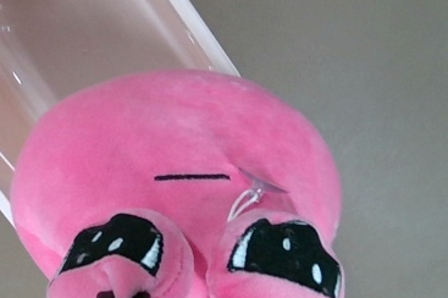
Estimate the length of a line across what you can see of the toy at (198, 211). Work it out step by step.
True size ≈ 15.7 cm
Edges: (12, 186), (336, 230)
Size in the image = √((336 − 12)² + (230 − 186)²) = 327 px
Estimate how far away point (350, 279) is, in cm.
54.4
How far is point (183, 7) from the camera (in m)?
0.374
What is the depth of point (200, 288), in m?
0.180
